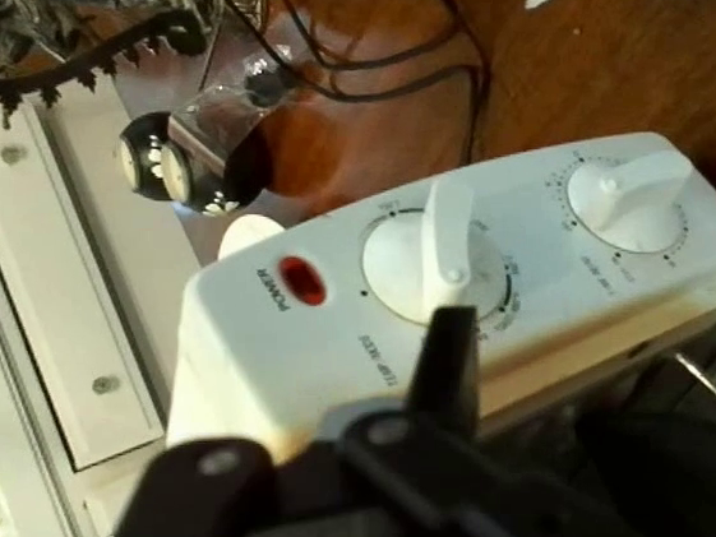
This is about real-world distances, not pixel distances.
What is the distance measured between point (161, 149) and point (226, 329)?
50.3 centimetres

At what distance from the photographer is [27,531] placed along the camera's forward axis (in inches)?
64.81

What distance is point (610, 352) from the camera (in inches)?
10.41

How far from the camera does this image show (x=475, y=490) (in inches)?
3.85

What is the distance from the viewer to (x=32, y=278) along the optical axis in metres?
1.71

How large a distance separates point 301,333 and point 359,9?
0.33 m

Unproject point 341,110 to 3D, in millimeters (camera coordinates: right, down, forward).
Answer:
(-9, -94, 568)

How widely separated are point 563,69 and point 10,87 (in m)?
0.31

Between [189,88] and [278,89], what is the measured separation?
112 millimetres

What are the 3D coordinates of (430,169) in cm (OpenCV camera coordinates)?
(3.9, -5.3, 50.4)

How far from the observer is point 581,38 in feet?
1.24

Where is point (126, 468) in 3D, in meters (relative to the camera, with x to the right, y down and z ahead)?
(-0.380, 0.340, 1.717)

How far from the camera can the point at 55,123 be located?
1.82 meters

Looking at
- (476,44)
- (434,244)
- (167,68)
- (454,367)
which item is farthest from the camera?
(167,68)

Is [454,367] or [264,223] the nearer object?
[454,367]

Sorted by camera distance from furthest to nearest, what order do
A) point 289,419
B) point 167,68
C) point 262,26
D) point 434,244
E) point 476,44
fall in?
point 167,68, point 262,26, point 476,44, point 434,244, point 289,419

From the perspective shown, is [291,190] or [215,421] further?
[291,190]

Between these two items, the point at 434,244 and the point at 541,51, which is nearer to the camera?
the point at 434,244

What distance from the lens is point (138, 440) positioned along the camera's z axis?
167.3cm

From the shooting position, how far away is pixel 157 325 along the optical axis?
1746mm

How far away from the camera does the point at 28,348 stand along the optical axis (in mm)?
1727

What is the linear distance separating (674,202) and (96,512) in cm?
153.3

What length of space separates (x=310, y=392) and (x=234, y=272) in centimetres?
4.0
